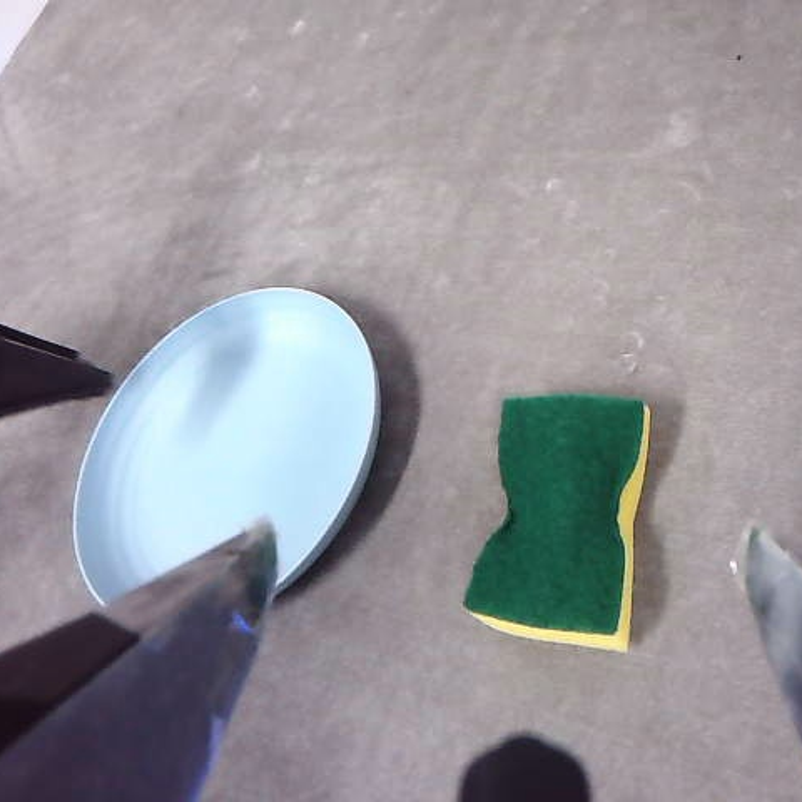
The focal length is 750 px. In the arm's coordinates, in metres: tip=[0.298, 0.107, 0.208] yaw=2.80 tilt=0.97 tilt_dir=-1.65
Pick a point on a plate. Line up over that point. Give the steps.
Plate: pixel (234, 435)
Going straight down, the gripper lands at: (687, 722)
Gap right in the picture ≈ -0.244 m
Gap up in the picture ≈ 0.167 m
Picture right, in the arm's axes = (cos(yaw), sin(yaw)) = (cos(2.80), sin(2.80)) = (-0.942, 0.335)
Picture up, in the arm's axes = (-sin(yaw), cos(yaw)) = (-0.335, -0.942)
Move = gap right × picture right + gap up × picture up = -0.244 × (-0.942, 0.335) + 0.167 × (-0.335, -0.942) = (0.174, -0.239) m
New position = tip + move = (0.298, 0.107) + (0.174, -0.239) = (0.472, -0.132) m
Length of the move = √(0.174² + (-0.239)²) = 0.296 m
Lined up to begin with (within 0.02 m)? 0.296 ≥ 0.02, so no
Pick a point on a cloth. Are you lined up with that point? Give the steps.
Cloth: pixel (558, 510)
Going straight down, the gripper lands at: (687, 722)
Gap right in the picture ≈ -0.037 m
Gap up in the picture ≈ 0.077 m
Picture right, in the arm's axes = (cos(yaw), sin(yaw)) = (cos(2.80), sin(2.80)) = (-0.942, 0.335)
Picture up, in the arm's axes = (-sin(yaw), cos(yaw)) = (-0.335, -0.942)
Move = gap right × picture right + gap up × picture up = -0.037 × (-0.942, 0.335) + 0.077 × (-0.335, -0.942) = (0.009, -0.085) m
New position = tip + move = (0.298, 0.107) + (0.009, -0.085) = (0.307, 0.022) m
Length of the move = √(0.009² + (-0.085)²) = 0.085 m
Lined up (within 0.02 m)? 0.085 ≥ 0.02, so no
